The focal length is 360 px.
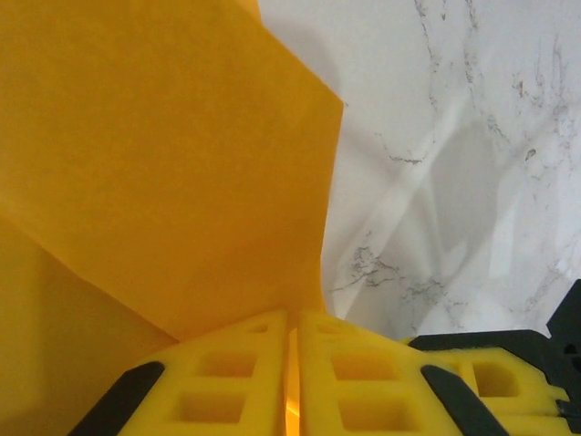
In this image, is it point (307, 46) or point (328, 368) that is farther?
point (307, 46)

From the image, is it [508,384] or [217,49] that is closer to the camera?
[217,49]

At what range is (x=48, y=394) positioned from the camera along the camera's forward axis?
0.059 m

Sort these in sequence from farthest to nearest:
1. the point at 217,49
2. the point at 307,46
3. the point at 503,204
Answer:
the point at 503,204
the point at 307,46
the point at 217,49

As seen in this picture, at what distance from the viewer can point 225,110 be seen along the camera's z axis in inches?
2.60

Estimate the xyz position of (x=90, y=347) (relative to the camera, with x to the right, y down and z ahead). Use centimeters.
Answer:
(-3.5, 2.3, 6.2)

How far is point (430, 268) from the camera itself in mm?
143

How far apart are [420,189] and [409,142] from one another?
0.019 m

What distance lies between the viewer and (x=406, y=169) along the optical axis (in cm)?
12.0

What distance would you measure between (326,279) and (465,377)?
45mm

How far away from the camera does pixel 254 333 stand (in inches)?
2.99

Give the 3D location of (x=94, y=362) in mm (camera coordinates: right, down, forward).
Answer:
(-35, 26, 62)

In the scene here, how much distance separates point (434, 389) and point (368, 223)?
0.198ft

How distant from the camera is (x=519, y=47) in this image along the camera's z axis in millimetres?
161

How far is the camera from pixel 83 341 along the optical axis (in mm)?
61

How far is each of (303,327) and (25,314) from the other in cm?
5.1

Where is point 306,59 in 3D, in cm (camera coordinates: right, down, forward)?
(0.4, -3.8, 8.4)

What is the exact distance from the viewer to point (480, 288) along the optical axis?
0.598 ft

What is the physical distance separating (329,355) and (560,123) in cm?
23.7

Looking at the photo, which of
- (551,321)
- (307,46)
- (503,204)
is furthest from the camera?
(503,204)

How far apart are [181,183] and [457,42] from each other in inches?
4.57

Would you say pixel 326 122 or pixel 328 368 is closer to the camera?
pixel 328 368

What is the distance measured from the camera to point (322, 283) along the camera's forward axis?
0.102 meters
